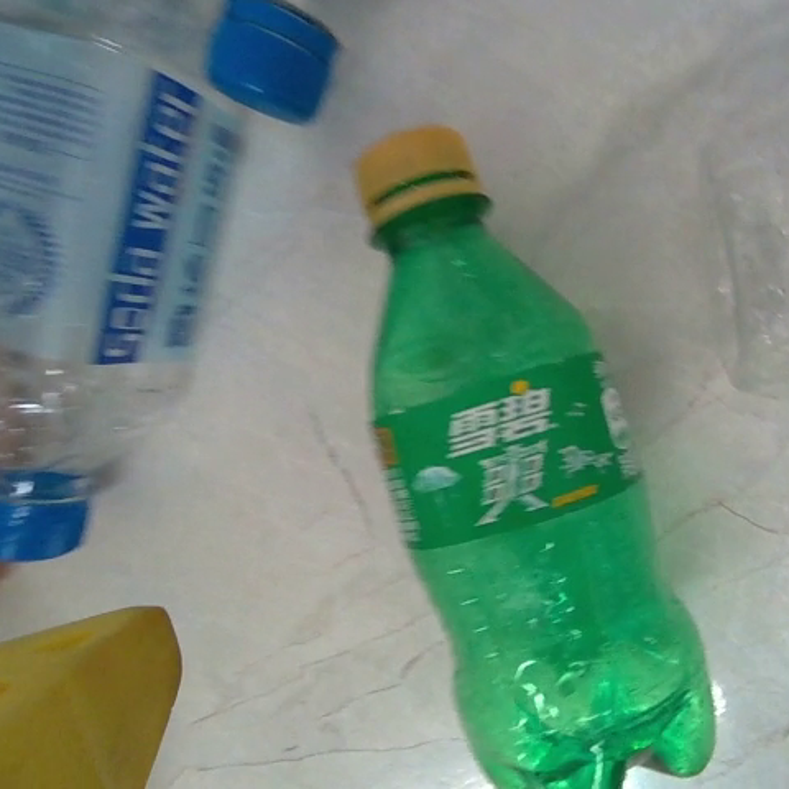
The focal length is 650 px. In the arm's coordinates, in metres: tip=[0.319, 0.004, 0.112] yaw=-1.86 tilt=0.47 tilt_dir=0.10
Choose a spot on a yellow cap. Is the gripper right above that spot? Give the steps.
Yellow cap: pixel (421, 165)
Where the gripper would land: (532, 562)
Error right in the image ≈ -0.027 m
Error up in the image ≈ 0.088 m
Image right, in the arm's axes = (cos(yaw), sin(yaw)) = (cos(-1.86), sin(-1.86)) = (-0.285, -0.958)
Image up, in the arm's axes = (-sin(yaw), cos(yaw)) = (0.958, -0.285)
Move = error right × image right + error up × image up = -0.027 × (-0.285, -0.958) + 0.088 × (0.958, -0.285) = (0.092, 0.001) m
New position = tip + move = (0.319, 0.004) + (0.092, 0.001) = (0.411, 0.005) m
Length of the move = √(0.092² + 0.001²) = 0.092 m
Lined up (within 0.02 m)? 0.092 ≥ 0.02, so no
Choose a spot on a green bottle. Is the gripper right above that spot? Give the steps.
Green bottle: pixel (516, 485)
Where the gripper would land: (532, 562)
Error right in the image ≈ -0.004 m
Error up in the image ≈ 0.016 m
Image right, in the arm's axes = (cos(yaw), sin(yaw)) = (cos(-1.86), sin(-1.86)) = (-0.285, -0.958)
Image up, in the arm's axes = (-sin(yaw), cos(yaw)) = (0.958, -0.285)
Move = error right × image right + error up × image up = -0.004 × (-0.285, -0.958) + 0.016 × (0.958, -0.285) = (0.016, -0.001) m
New position = tip + move = (0.319, 0.004) + (0.016, -0.001) = (0.335, 0.003) m
Length of the move = √(0.016² + (-0.001)²) = 0.016 m
Lined up (within 0.02 m)? 0.016 < 0.02, so yes
